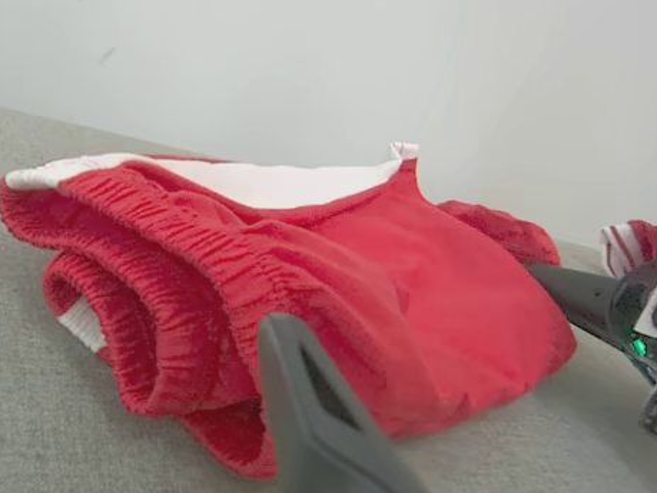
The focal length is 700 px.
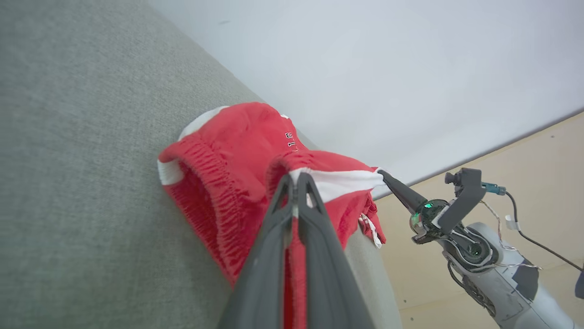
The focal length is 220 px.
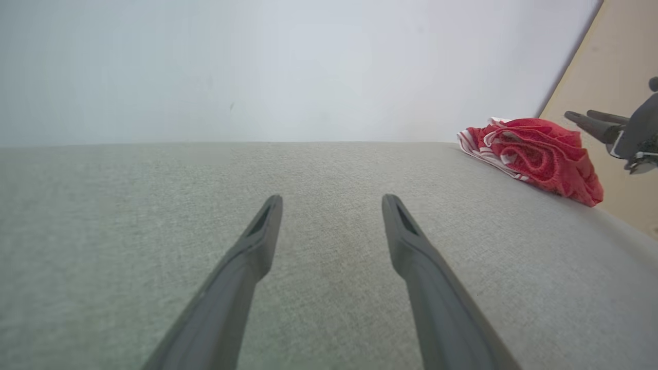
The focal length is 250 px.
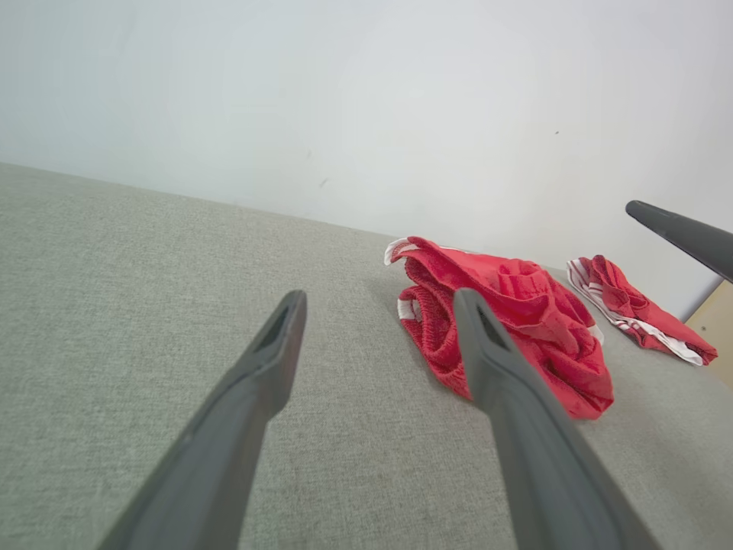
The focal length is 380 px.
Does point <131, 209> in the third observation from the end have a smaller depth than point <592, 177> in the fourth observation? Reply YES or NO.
YES
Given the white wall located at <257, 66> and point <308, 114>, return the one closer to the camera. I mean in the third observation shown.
white wall located at <257, 66>
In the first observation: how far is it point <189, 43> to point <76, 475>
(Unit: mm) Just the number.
424
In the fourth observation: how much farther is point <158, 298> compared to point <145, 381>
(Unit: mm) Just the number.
46
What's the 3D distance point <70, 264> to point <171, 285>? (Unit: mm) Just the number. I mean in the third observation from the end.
48
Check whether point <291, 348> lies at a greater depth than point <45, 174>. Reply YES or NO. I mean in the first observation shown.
NO
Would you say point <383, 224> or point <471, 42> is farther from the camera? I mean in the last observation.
point <383, 224>
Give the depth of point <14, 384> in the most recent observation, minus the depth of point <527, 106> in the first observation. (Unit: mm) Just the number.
-558
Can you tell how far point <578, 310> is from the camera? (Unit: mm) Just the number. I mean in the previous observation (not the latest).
147
